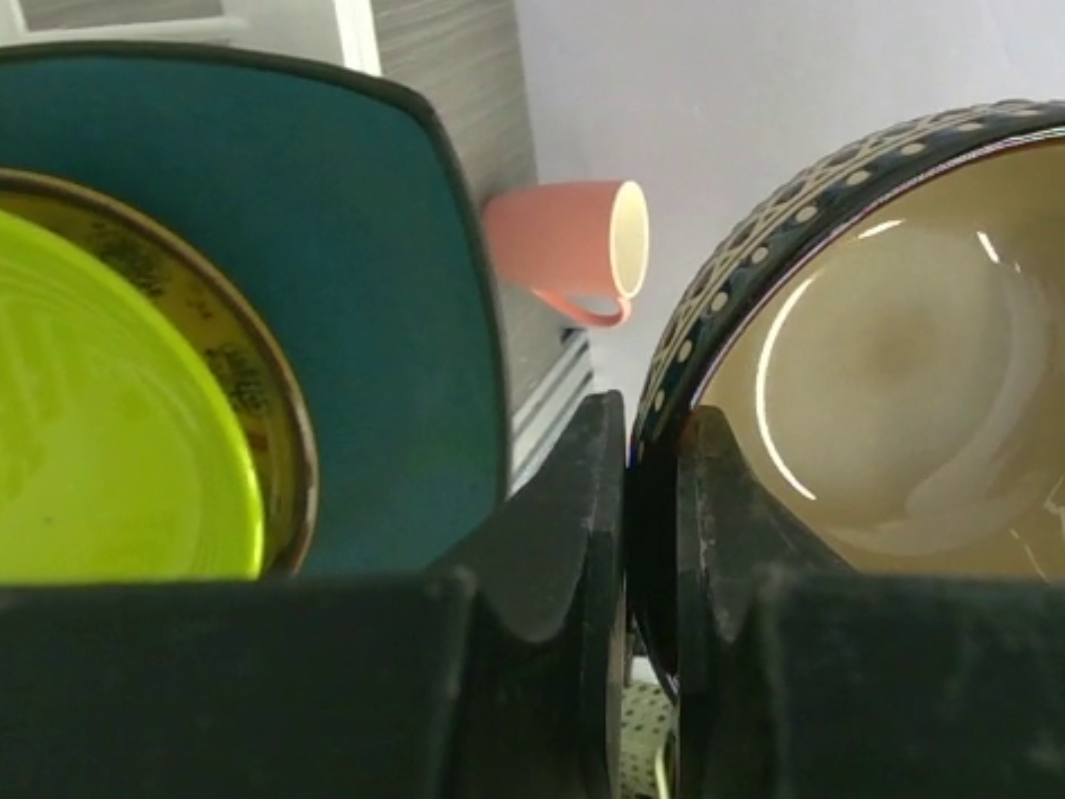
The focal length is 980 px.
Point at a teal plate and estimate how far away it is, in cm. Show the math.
Position in the image: (273, 151)
Edge pixels: (6, 47), (507, 451)
Apparent size = sqrt((507 - 6)**2 + (451 - 47)**2) = 644 px
Physical size ~ 16.9 cm
Distance from the camera = focal length * physical size / apparent size = 980 * 16.9 / 644 = 25.7 cm
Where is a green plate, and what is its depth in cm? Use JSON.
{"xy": [34, 415], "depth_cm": 25.1}
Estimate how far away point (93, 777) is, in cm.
3.0
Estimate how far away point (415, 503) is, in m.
0.293
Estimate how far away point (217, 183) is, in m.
0.260
